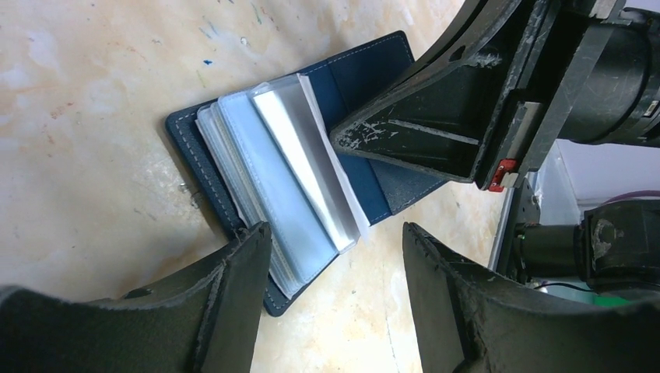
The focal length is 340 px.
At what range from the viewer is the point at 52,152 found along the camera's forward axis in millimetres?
112

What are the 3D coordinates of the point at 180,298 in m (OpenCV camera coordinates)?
(-0.031, 0.023, 0.068)

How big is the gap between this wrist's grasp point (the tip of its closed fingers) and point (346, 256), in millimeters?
62

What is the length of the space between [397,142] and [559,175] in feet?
1.830

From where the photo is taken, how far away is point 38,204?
0.108 metres

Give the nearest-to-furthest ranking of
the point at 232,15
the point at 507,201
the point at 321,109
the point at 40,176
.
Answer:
the point at 40,176, the point at 232,15, the point at 321,109, the point at 507,201

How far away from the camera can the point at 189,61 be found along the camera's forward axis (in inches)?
5.88

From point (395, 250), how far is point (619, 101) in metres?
0.150

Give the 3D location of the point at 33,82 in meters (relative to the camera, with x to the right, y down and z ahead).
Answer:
(-0.101, -0.035, 0.111)

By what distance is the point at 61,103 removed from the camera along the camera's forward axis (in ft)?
0.378

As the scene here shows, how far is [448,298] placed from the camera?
8.8 cm

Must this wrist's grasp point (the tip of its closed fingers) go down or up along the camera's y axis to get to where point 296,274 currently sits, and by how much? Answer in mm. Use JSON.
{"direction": "down", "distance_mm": 23}

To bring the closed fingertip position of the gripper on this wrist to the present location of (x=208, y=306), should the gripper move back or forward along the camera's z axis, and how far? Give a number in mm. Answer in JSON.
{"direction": "back", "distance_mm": 71}

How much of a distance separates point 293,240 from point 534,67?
133 millimetres

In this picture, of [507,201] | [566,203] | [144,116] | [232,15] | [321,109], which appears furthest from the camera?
[566,203]

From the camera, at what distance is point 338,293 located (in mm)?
197

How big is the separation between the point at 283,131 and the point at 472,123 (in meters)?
0.096

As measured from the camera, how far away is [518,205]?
0.405 m

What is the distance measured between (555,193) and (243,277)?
1.991 feet

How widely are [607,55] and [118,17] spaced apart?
0.672 feet

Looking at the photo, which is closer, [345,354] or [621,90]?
[621,90]

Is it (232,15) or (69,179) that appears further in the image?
(232,15)

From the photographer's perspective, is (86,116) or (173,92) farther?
(173,92)

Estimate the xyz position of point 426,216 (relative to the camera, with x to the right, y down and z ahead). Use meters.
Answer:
(0.075, 0.025, 0.276)

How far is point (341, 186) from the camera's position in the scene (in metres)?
0.185

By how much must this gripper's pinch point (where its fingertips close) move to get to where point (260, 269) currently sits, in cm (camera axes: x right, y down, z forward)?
(-2.9, 1.2, -2.1)

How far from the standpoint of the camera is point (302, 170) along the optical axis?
0.552 feet
